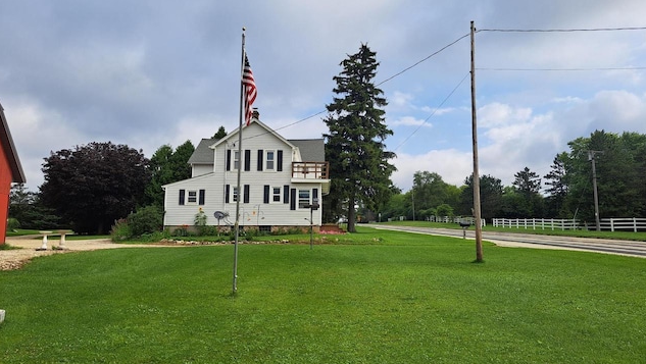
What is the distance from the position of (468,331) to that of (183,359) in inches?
166

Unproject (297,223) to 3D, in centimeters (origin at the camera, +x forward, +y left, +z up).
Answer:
(3165, 197, -323)

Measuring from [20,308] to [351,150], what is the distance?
99.9 feet

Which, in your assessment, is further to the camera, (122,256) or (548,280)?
(122,256)

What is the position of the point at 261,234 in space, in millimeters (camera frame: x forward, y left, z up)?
(29822, 4459, -3789)

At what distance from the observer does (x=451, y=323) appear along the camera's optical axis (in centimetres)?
683

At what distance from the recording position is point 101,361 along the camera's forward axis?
509cm

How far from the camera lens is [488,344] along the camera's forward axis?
5796mm

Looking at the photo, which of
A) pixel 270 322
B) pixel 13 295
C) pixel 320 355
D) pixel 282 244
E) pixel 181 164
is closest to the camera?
pixel 320 355

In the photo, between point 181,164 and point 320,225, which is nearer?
point 320,225

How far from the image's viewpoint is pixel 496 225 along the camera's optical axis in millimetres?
56782

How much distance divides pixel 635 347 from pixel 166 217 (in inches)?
1185

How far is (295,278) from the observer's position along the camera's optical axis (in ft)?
36.9

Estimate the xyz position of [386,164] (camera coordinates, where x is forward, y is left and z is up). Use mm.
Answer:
(37414, -5773, 1583)

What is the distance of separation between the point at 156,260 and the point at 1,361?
1013 cm

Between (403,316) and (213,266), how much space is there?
7.90 m

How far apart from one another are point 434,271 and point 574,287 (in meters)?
3.79

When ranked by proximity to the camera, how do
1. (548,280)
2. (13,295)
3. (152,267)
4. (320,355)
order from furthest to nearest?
(152,267)
(548,280)
(13,295)
(320,355)

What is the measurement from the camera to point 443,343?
230 inches

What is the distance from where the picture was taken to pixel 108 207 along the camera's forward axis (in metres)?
37.1

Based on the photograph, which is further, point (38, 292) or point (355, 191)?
point (355, 191)

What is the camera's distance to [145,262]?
47.0 ft

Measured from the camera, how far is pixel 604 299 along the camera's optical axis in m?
8.55
